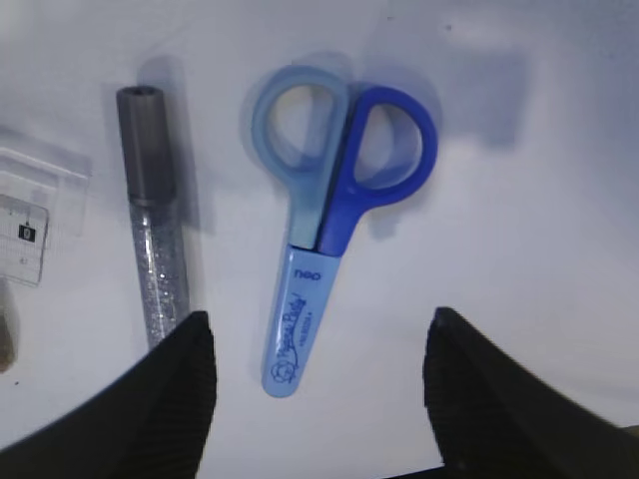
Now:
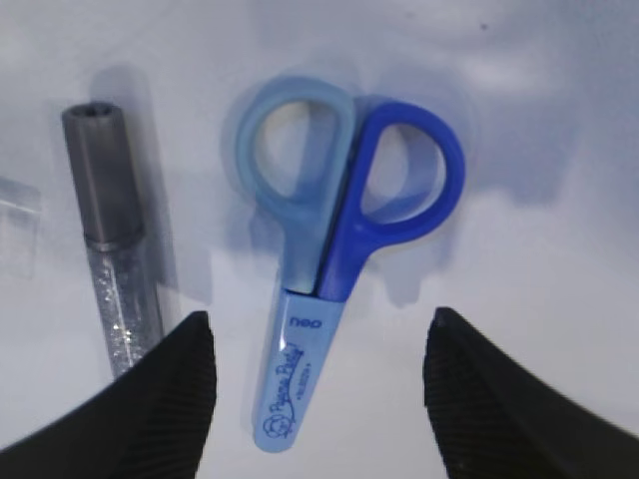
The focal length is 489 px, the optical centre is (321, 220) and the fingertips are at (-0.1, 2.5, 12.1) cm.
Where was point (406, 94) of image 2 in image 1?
[389, 80]
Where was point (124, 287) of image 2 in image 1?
[158, 239]
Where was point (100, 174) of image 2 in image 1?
[144, 140]
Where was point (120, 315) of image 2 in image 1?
[153, 263]
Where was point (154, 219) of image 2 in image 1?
[184, 184]
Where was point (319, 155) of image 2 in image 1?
[319, 131]
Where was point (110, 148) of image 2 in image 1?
[152, 121]
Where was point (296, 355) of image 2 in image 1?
[299, 304]
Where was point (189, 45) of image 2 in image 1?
[217, 38]
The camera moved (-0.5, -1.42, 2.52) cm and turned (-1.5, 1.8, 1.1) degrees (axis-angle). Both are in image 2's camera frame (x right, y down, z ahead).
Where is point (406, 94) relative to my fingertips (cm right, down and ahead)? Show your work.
In image 1: (389, 80)
Lens distortion: small
Corrected for the turn = (389, 80) rotated by (1.5, -1.8, -1.1) degrees = (371, 65)
Disparity in x = 371 - 406 = -35 px
Pixels from centre = 371 - 321 = 50 px
Depth = (focal length × move right - pixels from centre × move ahead) / disparity = (489 × (-0.5) - 50 × 2.52) / (-35) = (-244.5 - 126) / (-35) = -370.5 / (-35) = 10.6 cm
Right of the camera = (x - centre x) × depth / focal length = (406 - 321) × 10.6 / 489 = 1.8 cm
Down from the camera = (y - centre y) × depth / focal length = (94 - 220) × 10.6 / 489 = -2.7 cm
Offset = (right, down, depth) - fingertips = (1.8, -2.7, 10.6) - (-0.1, 2.5, 12.1) = (1.9, -5.2, -1.5) cm
Between the fingers? no
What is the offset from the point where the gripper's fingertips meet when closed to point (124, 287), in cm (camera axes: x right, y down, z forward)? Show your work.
In image 1: (158, 239)
Lens distortion: small
Corrected for the turn = (158, 239) rotated by (1.5, -1.8, -1.1) degrees = (141, 230)
Disparity in y = 230 - 287 = -57 px
Pixels from centre = 230 - 220 = 10 px
Depth = (focal length × move down - pixels from centre × move ahead) / disparity = (489 × (-1.42) - 10 × 2.52) / (-57) = (-694.38 - 25.2) / (-57) = -719.58 / (-57) = 12.6 cm
Right of the camera = (x - centre x) × depth / focal length = (124 - 321) × 12.6 / 489 = -5.1 cm
Down from the camera = (y - centre y) × depth / focal length = (287 - 220) × 12.6 / 489 = 1.7 cm
Offset = (right, down, depth) - fingertips = (-5.1, 1.7, 12.6) - (-0.1, 2.5, 12.1) = (-5.0, -0.8, 0.5) cm
Between the fingers? maybe
